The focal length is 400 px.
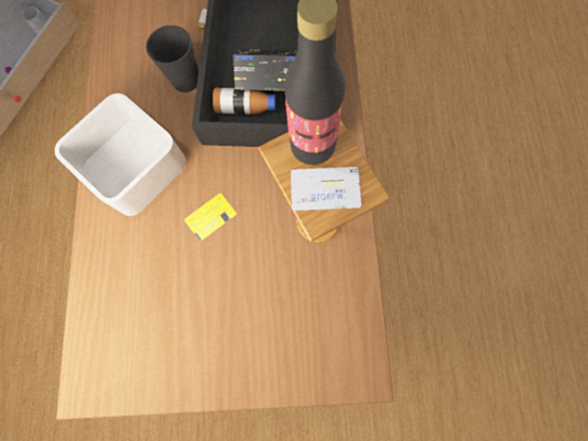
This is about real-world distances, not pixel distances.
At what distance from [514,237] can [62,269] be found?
1747 mm

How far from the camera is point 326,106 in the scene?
1.249ft

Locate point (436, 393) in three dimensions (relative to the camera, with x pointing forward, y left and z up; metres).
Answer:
(1.388, -0.498, -0.603)

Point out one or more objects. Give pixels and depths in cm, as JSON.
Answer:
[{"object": "card", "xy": [210, 217], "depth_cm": 76.4}, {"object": "bin", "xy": [121, 154], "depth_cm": 80.2}, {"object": "bottle", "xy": [242, 101], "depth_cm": 77.3}]

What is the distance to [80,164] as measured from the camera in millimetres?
785

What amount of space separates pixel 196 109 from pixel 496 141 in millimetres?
1344

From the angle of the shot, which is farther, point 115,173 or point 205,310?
point 115,173

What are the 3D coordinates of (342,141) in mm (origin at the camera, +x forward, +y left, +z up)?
(522, -63, 104)

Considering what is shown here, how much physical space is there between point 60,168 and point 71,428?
3.275 ft

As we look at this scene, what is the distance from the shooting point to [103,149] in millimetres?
806

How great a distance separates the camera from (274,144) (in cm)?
52.3

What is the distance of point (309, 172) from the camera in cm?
51.1

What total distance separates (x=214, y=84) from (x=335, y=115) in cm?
50.6

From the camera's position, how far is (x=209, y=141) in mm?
788

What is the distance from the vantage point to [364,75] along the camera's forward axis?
1721 mm

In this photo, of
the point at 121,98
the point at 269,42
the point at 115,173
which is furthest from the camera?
the point at 269,42

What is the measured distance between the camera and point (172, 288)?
73.3cm

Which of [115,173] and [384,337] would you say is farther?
[115,173]
